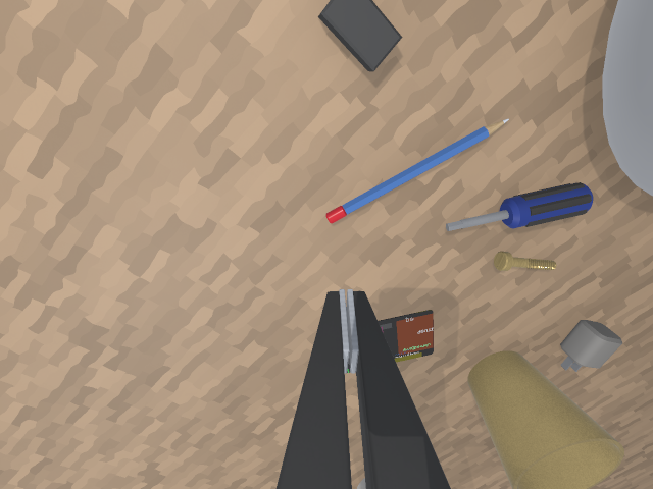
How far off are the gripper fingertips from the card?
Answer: 17.1 cm
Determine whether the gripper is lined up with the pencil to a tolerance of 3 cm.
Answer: no
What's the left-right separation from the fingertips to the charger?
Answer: right: 22.6 cm
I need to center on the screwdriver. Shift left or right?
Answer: right
